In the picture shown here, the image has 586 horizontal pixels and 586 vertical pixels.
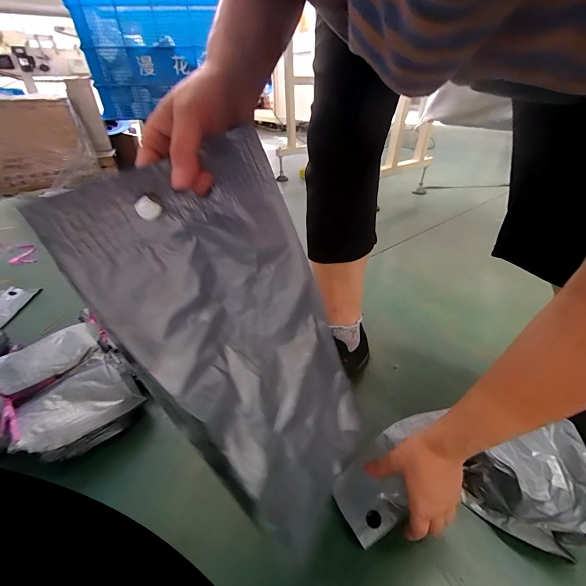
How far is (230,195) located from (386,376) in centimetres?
50.6

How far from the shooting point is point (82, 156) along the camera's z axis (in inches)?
68.46

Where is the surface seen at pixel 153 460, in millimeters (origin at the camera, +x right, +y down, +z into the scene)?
(-221, 264, 469)

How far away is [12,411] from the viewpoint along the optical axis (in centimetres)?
41.3

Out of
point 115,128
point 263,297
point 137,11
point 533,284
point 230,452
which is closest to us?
point 230,452

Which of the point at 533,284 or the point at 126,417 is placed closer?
the point at 126,417

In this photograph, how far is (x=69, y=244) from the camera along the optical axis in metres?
0.184

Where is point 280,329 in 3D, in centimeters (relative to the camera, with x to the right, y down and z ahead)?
(-1.4, 3.8, 31.0)

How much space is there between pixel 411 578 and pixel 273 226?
1.420 ft

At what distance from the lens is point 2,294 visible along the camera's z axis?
795mm

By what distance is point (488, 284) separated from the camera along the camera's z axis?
864 mm

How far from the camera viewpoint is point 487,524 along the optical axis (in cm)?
39.7

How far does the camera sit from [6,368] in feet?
1.429

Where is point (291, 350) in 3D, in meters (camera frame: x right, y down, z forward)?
(-0.002, 0.061, 0.318)

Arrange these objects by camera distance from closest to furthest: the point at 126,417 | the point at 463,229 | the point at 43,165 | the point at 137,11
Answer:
the point at 126,417 < the point at 463,229 < the point at 137,11 < the point at 43,165

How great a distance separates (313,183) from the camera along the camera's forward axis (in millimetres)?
428

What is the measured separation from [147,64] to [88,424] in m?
1.771

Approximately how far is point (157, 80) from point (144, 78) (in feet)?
0.261

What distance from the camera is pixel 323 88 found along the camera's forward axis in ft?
1.248

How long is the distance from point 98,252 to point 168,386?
10.7 centimetres

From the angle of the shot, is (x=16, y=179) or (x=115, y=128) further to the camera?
(x=115, y=128)

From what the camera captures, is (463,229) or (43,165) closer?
(463,229)

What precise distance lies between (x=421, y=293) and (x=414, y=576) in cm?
68.9
